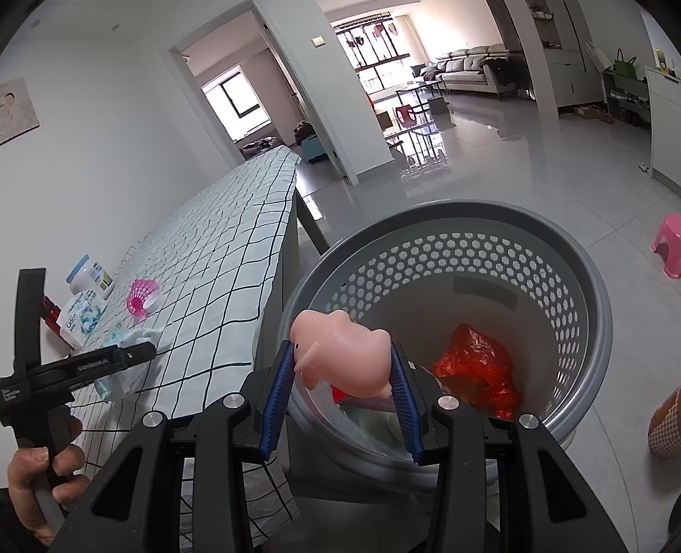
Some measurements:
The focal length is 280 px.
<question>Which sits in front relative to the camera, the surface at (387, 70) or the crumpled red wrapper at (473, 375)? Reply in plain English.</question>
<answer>Out of the surface at (387, 70) and the crumpled red wrapper at (473, 375), closest to the camera is the crumpled red wrapper at (473, 375).</answer>
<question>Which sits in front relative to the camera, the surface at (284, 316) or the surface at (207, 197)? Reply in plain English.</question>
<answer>Out of the surface at (284, 316) and the surface at (207, 197), closest to the camera is the surface at (284, 316).</answer>
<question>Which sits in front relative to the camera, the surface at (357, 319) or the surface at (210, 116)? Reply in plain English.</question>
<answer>Out of the surface at (357, 319) and the surface at (210, 116), closest to the camera is the surface at (357, 319).</answer>
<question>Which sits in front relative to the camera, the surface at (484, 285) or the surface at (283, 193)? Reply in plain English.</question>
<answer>Out of the surface at (484, 285) and the surface at (283, 193), closest to the camera is the surface at (484, 285).</answer>
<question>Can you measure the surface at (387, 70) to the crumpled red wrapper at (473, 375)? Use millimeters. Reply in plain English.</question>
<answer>The surface at (387, 70) and the crumpled red wrapper at (473, 375) sit about 6951 mm from each other.</answer>
